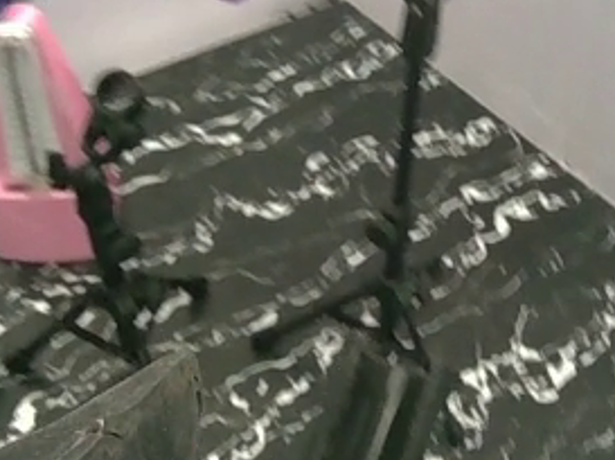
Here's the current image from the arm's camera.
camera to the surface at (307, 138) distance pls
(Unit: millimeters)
approximately 878 millimeters

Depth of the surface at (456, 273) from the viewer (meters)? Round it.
approximately 0.75 meters

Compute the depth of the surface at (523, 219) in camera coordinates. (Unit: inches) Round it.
approximately 31 inches

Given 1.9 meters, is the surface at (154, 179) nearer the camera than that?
yes

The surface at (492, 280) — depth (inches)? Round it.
approximately 29 inches

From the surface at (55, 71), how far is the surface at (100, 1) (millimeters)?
approximately 270 millimeters

